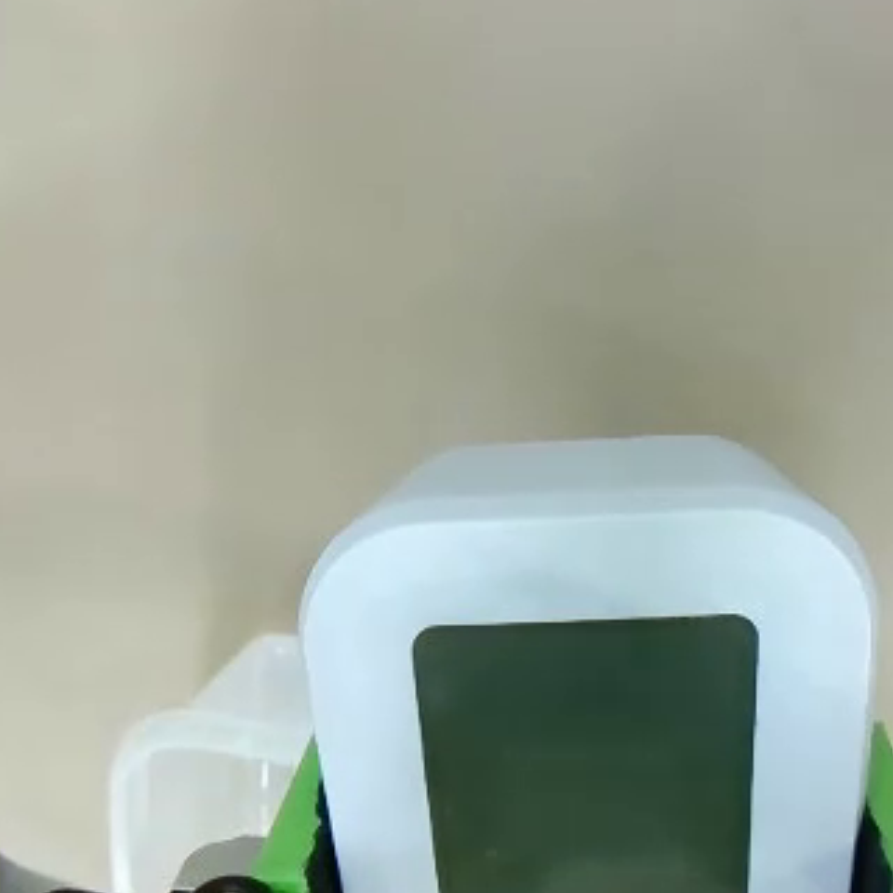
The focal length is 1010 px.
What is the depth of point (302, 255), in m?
0.35
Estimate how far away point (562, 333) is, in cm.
35.3
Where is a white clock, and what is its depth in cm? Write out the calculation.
Location: (587, 699)
Opposite edges: (323, 769), (862, 773)
Size in pixels = √((862 - 323)² + (773 - 769)²) = 539 px
Physical size ≈ 6.1 cm
Depth = focal length × physical size / size in pixels = 1010 × 6.1 / 539 = 11.4 cm
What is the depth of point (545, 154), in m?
0.33
